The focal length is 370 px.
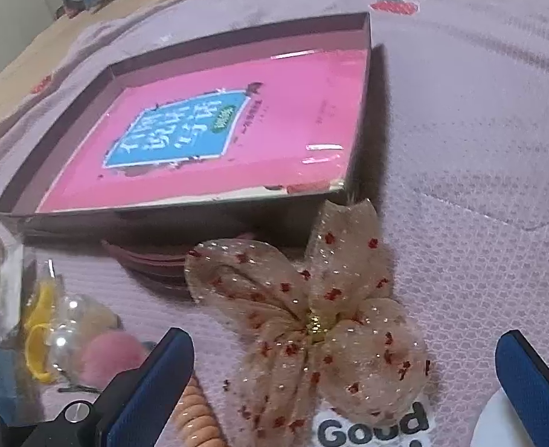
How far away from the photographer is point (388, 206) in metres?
0.185

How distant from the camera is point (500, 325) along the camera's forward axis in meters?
0.130

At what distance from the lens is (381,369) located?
11.7cm

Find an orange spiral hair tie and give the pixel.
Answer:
(209,438)

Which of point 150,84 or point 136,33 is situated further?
point 136,33

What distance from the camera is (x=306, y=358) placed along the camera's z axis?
0.139 meters

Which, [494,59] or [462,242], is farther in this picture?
[494,59]

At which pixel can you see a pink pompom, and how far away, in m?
(107, 356), 0.157 m

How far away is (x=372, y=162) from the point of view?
0.678 feet

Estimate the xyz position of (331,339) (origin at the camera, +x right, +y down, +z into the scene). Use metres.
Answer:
(0.021, 0.044, 0.137)

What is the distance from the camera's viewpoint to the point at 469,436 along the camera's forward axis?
0.109 m

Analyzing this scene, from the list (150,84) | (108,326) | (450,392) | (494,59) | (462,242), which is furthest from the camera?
(150,84)

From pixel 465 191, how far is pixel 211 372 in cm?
15.7

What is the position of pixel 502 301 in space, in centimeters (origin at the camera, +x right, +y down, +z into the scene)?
(9.7, 3.4, 13.5)

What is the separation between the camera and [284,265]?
153 millimetres

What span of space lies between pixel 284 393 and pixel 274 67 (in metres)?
0.283

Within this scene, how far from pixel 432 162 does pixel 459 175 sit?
1.8 cm

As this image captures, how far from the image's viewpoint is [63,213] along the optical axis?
0.695 feet

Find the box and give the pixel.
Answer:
[360,75]

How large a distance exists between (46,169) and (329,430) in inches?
13.26
